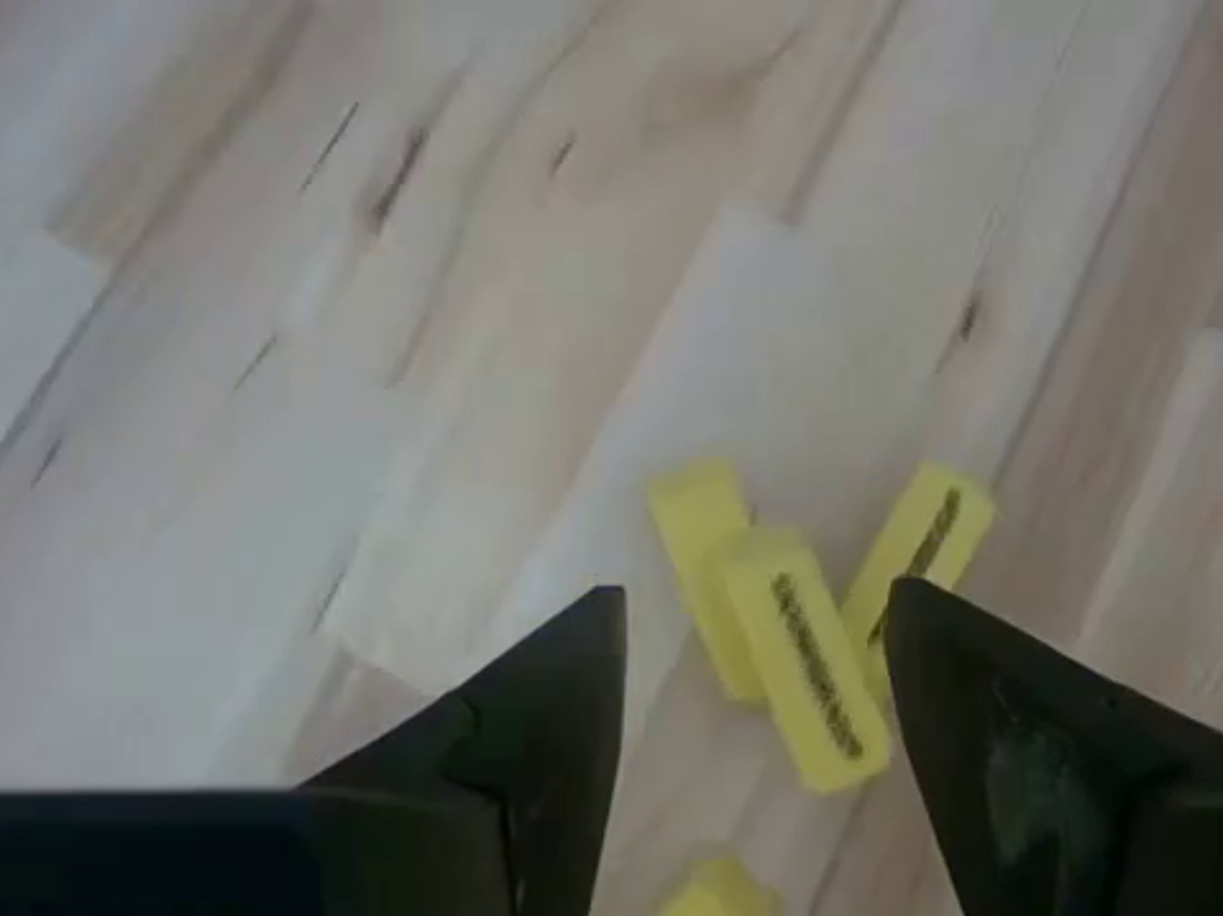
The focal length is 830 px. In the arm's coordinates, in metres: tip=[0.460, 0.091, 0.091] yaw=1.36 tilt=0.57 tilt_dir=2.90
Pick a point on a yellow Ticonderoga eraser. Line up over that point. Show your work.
Yellow Ticonderoga eraser: at (825, 712)
Where the gripper would land: (730, 630)
Error right in the image ≈ 0.020 m
Error up in the image ≈ -0.017 m
Image right, in the arm's axes = (cos(yaw), sin(yaw)) = (cos(1.36), sin(1.36)) = (0.209, 0.978)
Image up, in the arm's axes = (-sin(yaw), cos(yaw)) = (-0.978, 0.209)
Move = error right * image right + error up * image up = 0.020 * (0.209, 0.978) + (-0.017) * (-0.978, 0.209) = (0.021, 0.016) m
Goal = tip + move = (0.460, 0.091) + (0.021, 0.016) = (0.481, 0.107) m
Distance to move = sqrt(0.021^2 + 0.016^2) = 0.026 m
Already lined up (within 0.02 m)? 0.026 >= 0.02, so no
